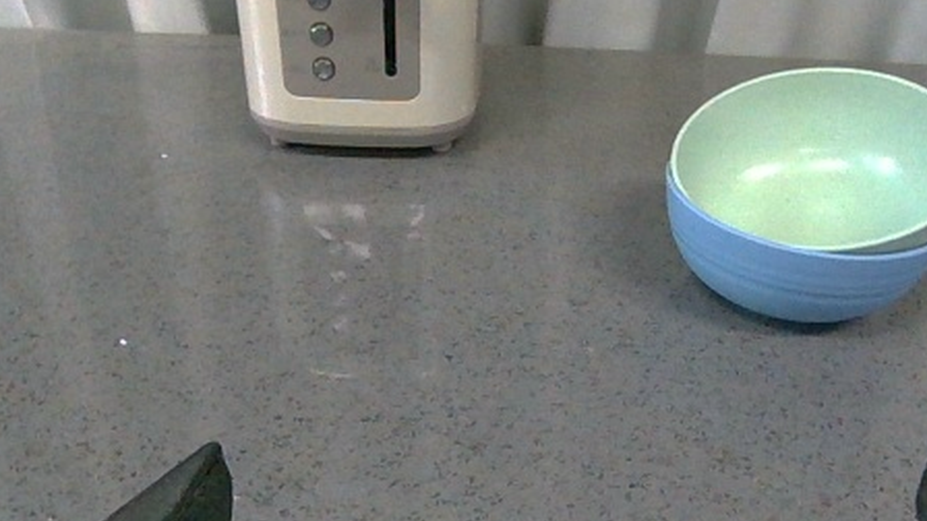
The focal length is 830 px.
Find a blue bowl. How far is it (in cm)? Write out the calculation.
Pixel: (768, 278)
Edge pixels: (674, 235), (918, 280)
Apparent size = √((918 - 674)² + (280 - 235)²) = 248 px
Real size ≈ 10.9 cm
Depth = focal length × real size / apparent size = 830 × 10.9 / 248 = 36.5 cm
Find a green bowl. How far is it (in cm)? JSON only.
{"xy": [824, 160], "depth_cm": 43.9}
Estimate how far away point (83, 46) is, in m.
0.73
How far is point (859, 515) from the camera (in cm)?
29.4
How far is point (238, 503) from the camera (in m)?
0.29
